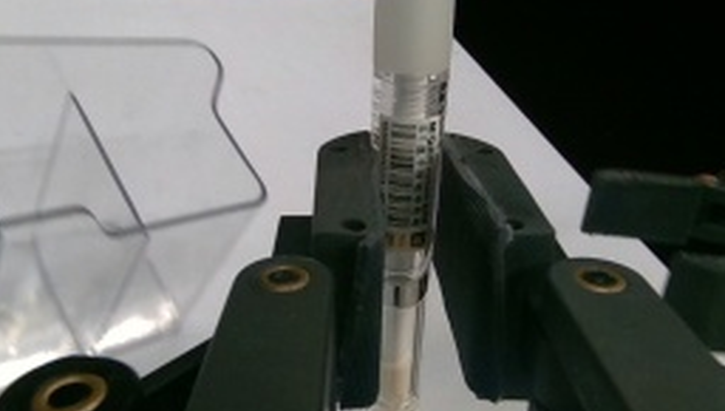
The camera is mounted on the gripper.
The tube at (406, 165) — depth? Depth: 3.8 in.
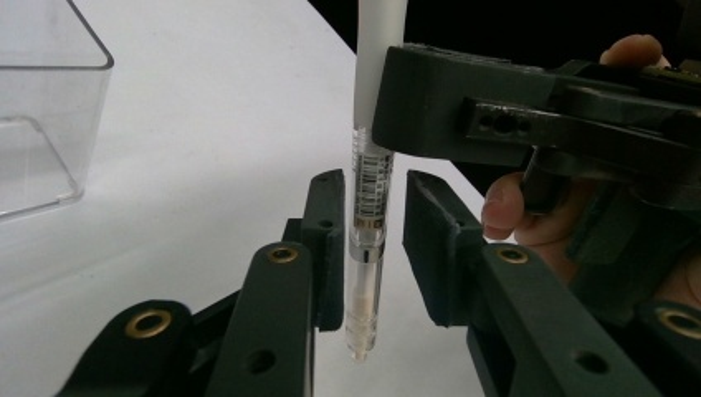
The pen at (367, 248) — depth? Depth: 3.8 in.
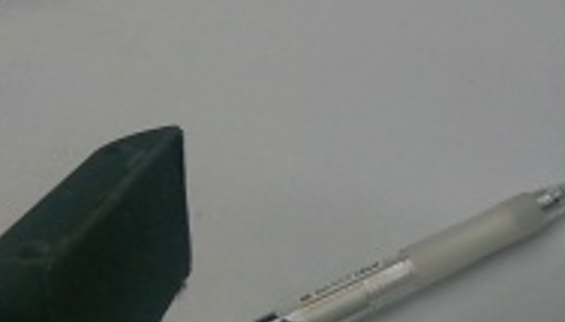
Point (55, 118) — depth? Depth: 9.9 in.
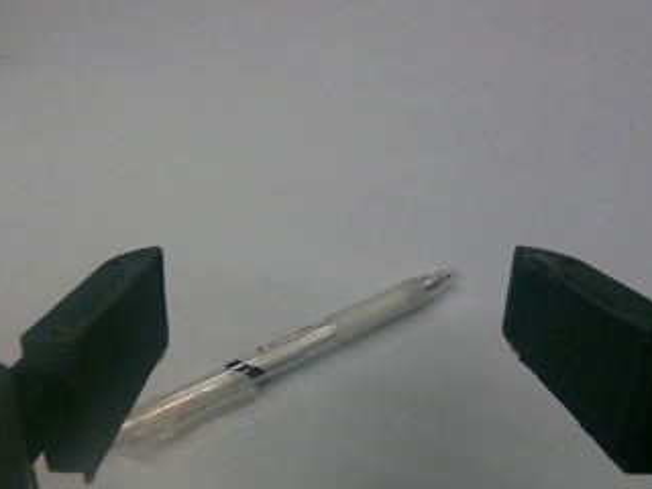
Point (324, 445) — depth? Depth: 5.9 in.
